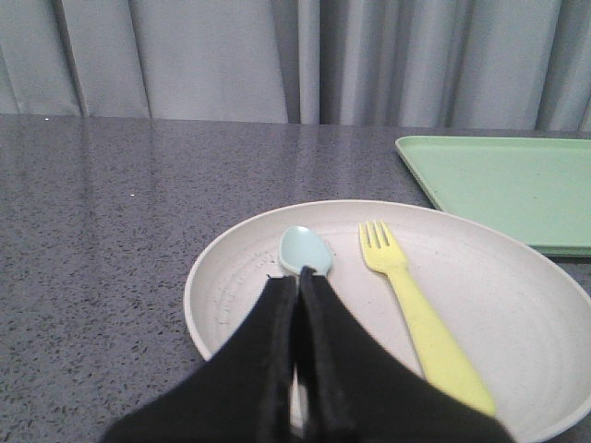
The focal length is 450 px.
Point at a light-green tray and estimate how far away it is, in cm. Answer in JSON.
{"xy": [508, 185], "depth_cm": 43.1}
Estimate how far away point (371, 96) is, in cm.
65.2
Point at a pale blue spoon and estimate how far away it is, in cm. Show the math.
Position in the image: (305, 250)
Endpoints: (279, 250), (331, 251)
Size in pixels = sqrt((331 - 279)^2 + (251 - 250)^2) = 52 px
Real size: about 3.4 cm
Depth = focal length * real size / size in pixels = 450 * 3.4 / 52 = 29.4 cm
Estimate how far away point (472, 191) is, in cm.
41.5
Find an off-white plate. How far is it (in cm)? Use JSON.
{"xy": [517, 305], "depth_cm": 25.4}
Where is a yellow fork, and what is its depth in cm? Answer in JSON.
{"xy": [416, 318], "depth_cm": 23.7}
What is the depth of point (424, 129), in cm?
63.5
